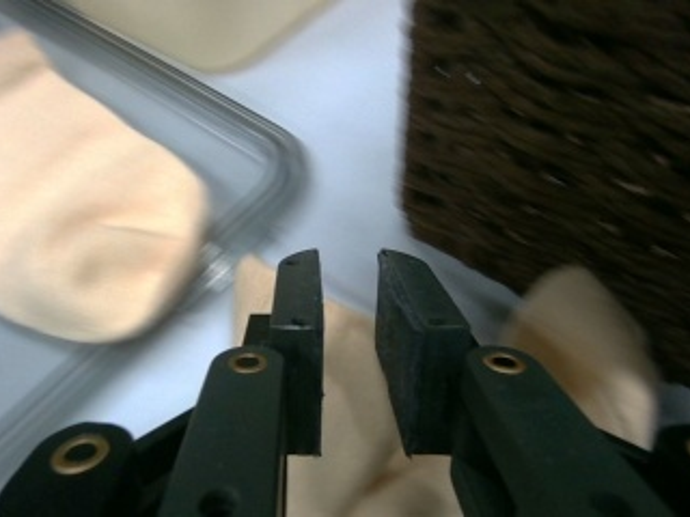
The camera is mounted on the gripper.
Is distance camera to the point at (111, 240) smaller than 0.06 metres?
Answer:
nope
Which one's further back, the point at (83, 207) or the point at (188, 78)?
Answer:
the point at (188, 78)
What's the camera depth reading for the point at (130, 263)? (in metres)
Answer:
0.136 metres
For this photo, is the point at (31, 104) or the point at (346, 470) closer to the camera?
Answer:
the point at (346, 470)
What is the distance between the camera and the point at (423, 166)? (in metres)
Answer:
0.135 metres
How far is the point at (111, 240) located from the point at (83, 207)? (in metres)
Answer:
0.021 metres
